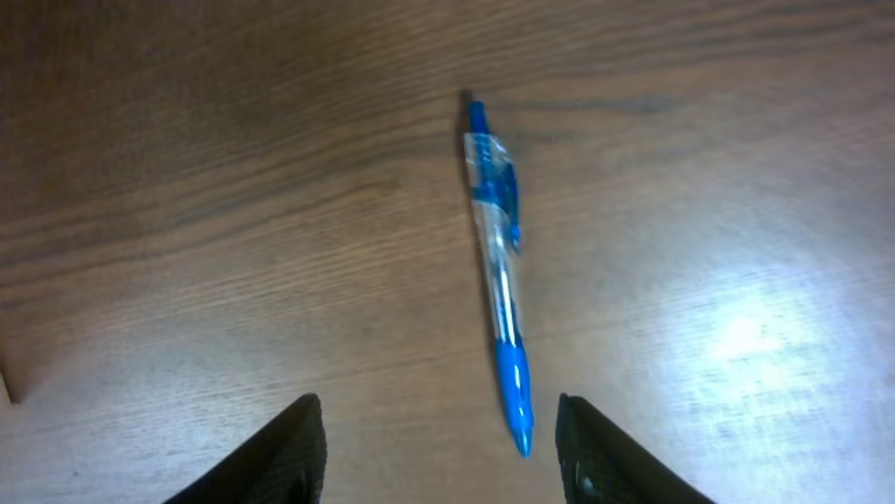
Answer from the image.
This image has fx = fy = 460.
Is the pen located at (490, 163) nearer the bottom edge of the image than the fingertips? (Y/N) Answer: N
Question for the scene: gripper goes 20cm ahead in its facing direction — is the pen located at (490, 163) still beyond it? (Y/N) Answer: N
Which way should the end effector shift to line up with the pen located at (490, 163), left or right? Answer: Right
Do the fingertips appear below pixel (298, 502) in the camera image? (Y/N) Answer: N
